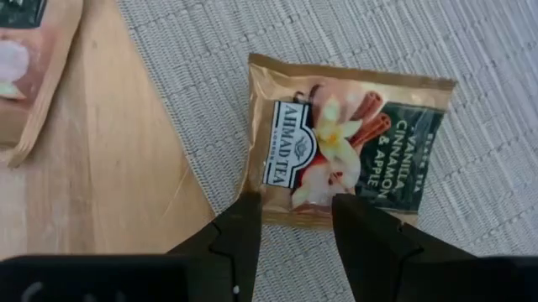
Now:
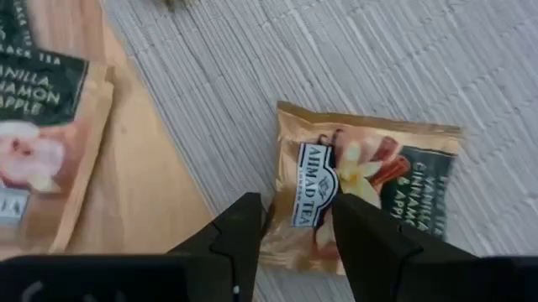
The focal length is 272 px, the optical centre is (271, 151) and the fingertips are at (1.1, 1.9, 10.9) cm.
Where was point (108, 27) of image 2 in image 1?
out of view
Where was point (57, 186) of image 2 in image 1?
[21, 93]
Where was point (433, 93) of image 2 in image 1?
[415, 39]
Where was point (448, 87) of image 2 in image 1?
[430, 34]
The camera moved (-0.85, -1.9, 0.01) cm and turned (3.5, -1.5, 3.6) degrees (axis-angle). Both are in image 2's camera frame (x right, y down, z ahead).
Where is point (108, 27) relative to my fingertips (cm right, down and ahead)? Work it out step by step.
In image 1: out of view, so can't triangulate
Depth by eye ≈ 10.8 cm
Right of the camera = (x - centre x) × depth / focal length = (108 - 271) × 10.8 / 272 = -6.5 cm
Down from the camera = (y - centre y) × depth / focal length = (27 - 151) × 10.8 / 272 = -4.9 cm
Offset = (right, down, depth) - fingertips = (-6.5, -4.9, 10.8) - (1.1, 1.9, 10.9) = (-7.6, -6.8, -0.1) cm
If I closed now, would that point be between the fingertips? no
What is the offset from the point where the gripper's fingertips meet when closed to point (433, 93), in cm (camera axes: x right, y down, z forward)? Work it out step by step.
In image 1: (415, 39)
Lens distortion: small
Without the rotation = (415, 39) rotated by (-3.5, 1.5, -3.6) degrees = (414, 48)
Disparity in y = 48 - 93 = -45 px
Pixels from centre = 48 - 151 = -103 px
Depth = (focal length × move down - pixels from centre × move ahead) / disparity = (272 × (-1.9) - (-103) × 0.01) / (-45) = (-516.8 - (-1.03)) / (-45) = -515.77 / (-45) = 11.5 cm
Right of the camera = (x - centre x) × depth / focal length = (433 - 271) × 11.5 / 272 = 6.8 cm
Down from the camera = (y - centre y) × depth / focal length = (93 - 151) × 11.5 / 272 = -2.5 cm
Offset = (right, down, depth) - fingertips = (6.8, -2.5, 11.5) - (1.1, 1.9, 10.9) = (5.7, -4.4, 0.6) cm
If I closed now, would that point be between the fingertips? no
